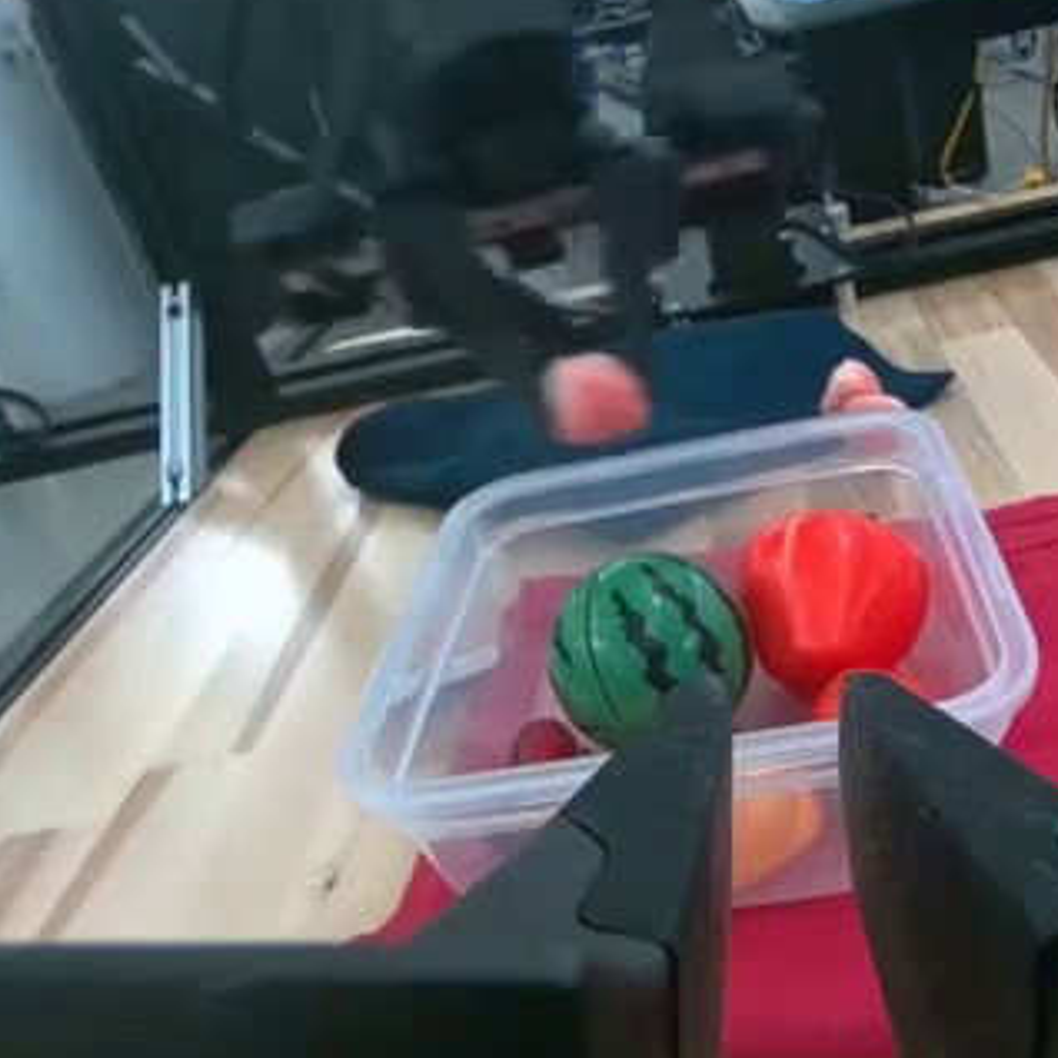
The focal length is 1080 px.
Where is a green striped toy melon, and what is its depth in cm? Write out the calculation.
Pixel: (647, 627)
Edge pixels: (549, 678), (736, 608)
Size in pixels = sqrt((736 - 549)**2 + (678 - 608)**2) = 200 px
Actual size ~ 5.9 cm
Depth = focal length * actual size / size in pixels = 1080 * 5.9 / 200 = 31.9 cm
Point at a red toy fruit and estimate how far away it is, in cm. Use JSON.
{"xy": [830, 577], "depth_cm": 32.5}
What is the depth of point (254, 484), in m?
0.65
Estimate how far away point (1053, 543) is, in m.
0.39
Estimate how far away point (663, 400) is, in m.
0.57
